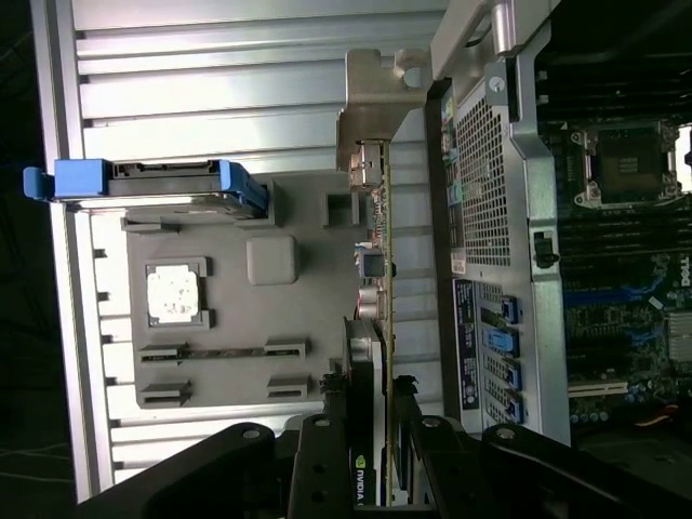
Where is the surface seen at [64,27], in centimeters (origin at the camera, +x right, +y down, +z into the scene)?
(-25.8, -21.8, 38.7)

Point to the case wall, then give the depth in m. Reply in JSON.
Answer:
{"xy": [486, 162], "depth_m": 0.282}

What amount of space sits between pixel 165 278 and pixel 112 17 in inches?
9.68

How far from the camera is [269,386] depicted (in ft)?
1.224

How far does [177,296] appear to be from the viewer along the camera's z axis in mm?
371

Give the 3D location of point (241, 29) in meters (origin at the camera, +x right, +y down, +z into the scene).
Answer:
(-0.095, -0.216, 0.387)

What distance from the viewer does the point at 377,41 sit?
1.275 feet

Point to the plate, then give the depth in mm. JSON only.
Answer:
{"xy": [238, 323], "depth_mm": 389}

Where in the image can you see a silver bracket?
(377, 97)

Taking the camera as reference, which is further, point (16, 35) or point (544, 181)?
point (16, 35)

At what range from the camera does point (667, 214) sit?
0.380m

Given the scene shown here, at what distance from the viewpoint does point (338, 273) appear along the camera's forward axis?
391 mm

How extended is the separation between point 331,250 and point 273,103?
146 millimetres

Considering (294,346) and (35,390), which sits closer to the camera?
(294,346)

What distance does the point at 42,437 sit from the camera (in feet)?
4.062

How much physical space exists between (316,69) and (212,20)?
10.6 centimetres

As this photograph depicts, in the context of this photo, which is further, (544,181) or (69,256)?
(69,256)

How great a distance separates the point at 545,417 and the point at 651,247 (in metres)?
0.246

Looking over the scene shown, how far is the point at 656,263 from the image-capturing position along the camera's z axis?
1.255ft

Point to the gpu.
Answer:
(375, 270)

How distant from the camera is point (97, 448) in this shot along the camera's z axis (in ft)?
1.303
